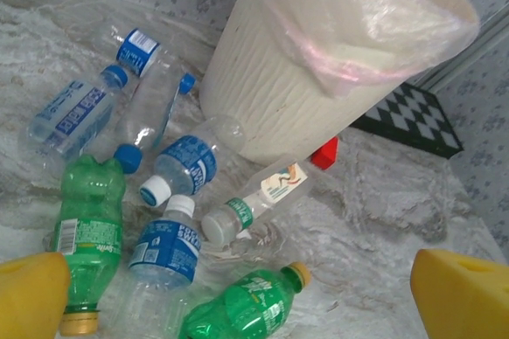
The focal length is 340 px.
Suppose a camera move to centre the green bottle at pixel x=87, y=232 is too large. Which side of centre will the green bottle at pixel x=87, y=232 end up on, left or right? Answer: right
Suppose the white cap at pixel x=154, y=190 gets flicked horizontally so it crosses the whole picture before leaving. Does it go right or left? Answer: right
